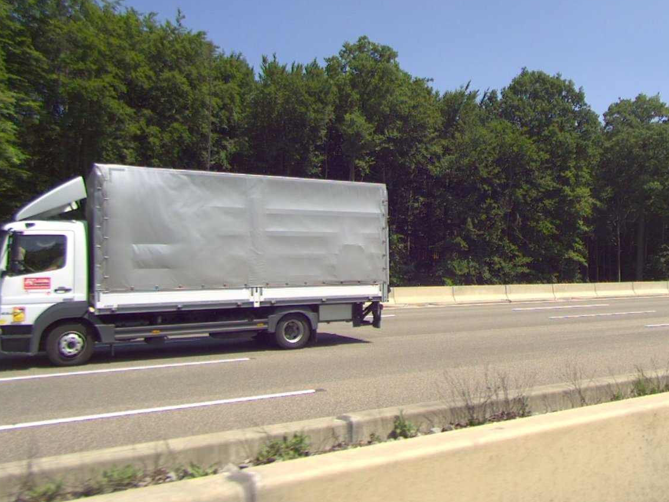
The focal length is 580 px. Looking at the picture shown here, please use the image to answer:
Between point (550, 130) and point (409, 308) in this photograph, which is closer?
point (409, 308)

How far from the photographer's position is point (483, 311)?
20.4m

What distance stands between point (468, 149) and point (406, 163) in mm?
8942

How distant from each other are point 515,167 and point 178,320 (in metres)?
59.5

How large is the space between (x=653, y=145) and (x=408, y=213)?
59.1m

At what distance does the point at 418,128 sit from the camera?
58.3m

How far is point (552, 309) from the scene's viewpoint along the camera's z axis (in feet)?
67.6

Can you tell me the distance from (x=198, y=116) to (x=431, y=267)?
41.3 meters

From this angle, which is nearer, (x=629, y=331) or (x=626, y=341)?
(x=626, y=341)

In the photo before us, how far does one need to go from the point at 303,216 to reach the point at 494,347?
4.81 m

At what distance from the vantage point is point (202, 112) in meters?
51.1

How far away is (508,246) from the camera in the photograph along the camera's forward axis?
60411 mm

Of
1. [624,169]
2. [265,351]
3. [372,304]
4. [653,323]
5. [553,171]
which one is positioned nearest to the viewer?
[265,351]

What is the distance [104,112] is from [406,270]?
128 ft

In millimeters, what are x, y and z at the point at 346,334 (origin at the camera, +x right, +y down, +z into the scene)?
(302, 1823, 13209)

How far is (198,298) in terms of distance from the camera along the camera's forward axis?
38.3 ft

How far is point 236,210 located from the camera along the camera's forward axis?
39.3 feet

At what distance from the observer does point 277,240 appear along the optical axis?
12332 mm

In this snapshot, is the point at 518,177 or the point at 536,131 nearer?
the point at 518,177

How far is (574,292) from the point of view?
32089mm

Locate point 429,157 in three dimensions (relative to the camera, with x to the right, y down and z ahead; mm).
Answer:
(11692, -10981, 69886)

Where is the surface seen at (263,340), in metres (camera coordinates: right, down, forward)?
(-1.58, 1.92, 13.26)

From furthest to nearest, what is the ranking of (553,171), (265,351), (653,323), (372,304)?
(553,171)
(653,323)
(372,304)
(265,351)
